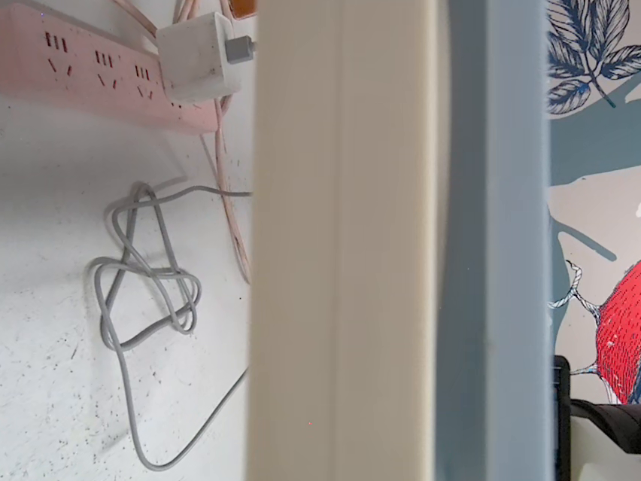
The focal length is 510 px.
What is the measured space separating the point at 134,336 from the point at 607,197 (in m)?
0.68

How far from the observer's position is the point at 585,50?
734 mm

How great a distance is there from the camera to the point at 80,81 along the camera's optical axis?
13.43 inches

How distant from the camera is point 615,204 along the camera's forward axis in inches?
29.45

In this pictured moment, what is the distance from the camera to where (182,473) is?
1.393 ft

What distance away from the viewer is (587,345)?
0.79 metres

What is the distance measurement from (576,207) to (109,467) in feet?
2.30

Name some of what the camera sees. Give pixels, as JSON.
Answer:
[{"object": "electronic scale", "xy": [338, 331]}]

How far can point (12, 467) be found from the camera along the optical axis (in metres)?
0.28

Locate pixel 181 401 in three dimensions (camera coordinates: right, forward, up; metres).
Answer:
(-0.125, 0.440, -0.136)

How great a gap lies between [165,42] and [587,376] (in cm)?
74.7

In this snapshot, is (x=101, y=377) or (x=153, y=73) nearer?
(x=101, y=377)

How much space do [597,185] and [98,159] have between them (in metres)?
0.68

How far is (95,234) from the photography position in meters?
0.37

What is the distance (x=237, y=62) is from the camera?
1.406ft

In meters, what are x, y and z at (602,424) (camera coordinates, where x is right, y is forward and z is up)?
(0.137, 0.239, -0.084)

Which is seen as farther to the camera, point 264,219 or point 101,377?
point 101,377

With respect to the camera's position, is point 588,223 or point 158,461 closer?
point 158,461
